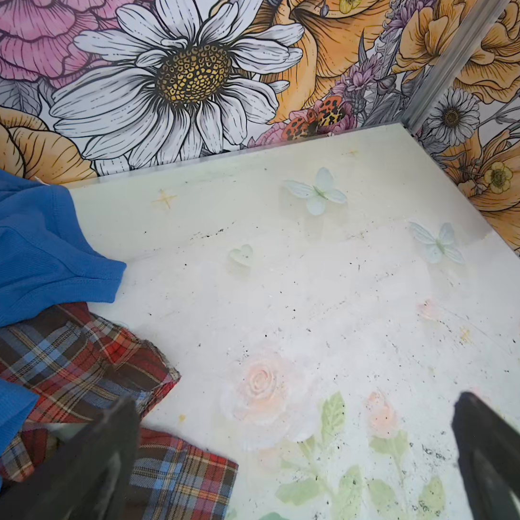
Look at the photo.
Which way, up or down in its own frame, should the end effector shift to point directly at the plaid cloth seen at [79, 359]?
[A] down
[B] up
A
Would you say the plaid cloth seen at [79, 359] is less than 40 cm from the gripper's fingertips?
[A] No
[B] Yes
B
